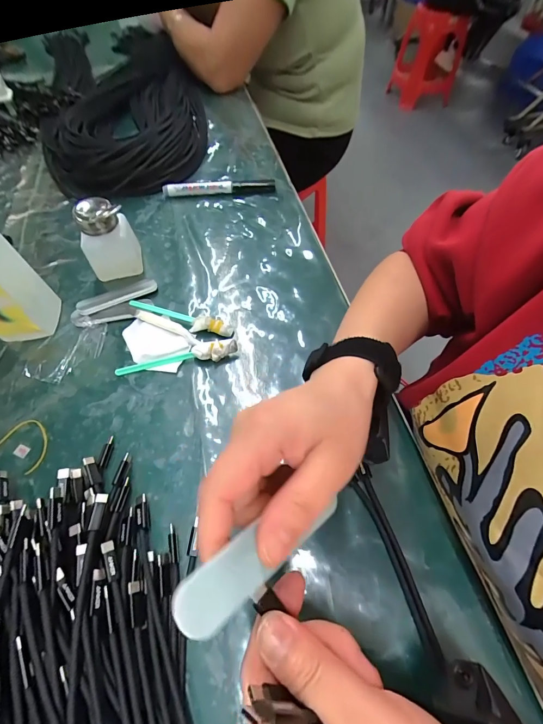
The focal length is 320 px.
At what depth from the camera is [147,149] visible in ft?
1.622

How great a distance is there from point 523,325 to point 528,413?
0.053m

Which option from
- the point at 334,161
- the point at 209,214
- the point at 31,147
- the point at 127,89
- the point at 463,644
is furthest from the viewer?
the point at 334,161

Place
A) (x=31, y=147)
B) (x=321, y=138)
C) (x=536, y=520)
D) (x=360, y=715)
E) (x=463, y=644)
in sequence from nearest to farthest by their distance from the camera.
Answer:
(x=360, y=715) → (x=536, y=520) → (x=463, y=644) → (x=31, y=147) → (x=321, y=138)

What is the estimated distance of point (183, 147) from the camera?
0.519 metres

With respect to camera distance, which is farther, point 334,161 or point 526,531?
point 334,161

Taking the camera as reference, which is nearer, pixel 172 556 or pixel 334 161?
pixel 172 556

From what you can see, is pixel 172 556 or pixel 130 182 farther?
pixel 130 182

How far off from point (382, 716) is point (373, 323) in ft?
0.755

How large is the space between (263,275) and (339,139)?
91.7 centimetres

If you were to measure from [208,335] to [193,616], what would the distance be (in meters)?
0.259

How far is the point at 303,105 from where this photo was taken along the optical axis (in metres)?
0.939

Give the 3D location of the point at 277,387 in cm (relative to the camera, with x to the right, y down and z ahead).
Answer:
(0.5, 2.5, 30.9)

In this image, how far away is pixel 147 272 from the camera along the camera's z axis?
15.60 inches

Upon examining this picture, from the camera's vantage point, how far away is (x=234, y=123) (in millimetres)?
613

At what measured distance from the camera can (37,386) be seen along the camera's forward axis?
1.031 feet

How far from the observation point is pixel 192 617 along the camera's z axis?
11.7 centimetres

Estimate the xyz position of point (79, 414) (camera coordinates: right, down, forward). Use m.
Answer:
(-0.178, 0.049, 0.298)

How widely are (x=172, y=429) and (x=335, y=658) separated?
208mm

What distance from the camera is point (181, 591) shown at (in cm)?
12.3

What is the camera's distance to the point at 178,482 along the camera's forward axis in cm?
26.7

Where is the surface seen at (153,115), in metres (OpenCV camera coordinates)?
(-0.209, -0.435, 0.568)

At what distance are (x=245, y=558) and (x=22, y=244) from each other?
497mm
